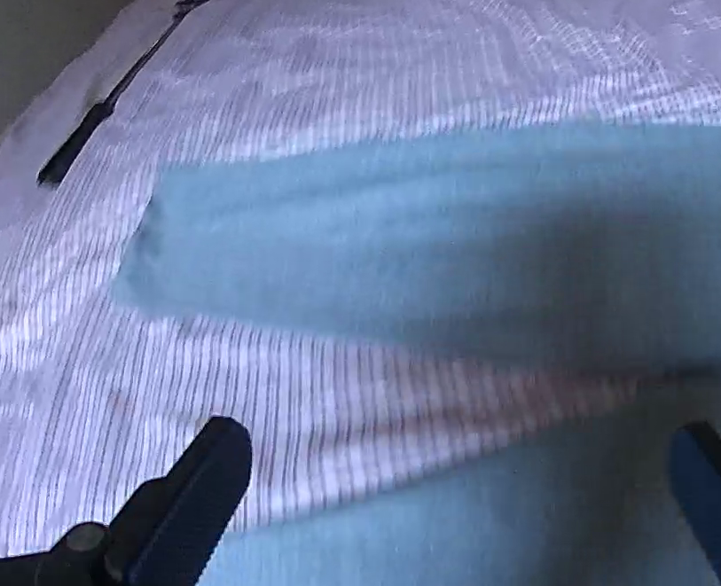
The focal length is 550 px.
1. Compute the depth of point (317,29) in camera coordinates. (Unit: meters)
0.617
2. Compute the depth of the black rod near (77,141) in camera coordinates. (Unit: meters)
0.571
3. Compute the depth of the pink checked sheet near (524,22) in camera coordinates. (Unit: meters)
0.489
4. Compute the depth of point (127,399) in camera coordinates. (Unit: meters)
0.301
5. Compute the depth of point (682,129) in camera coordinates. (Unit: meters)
0.318
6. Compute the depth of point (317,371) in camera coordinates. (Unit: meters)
0.277
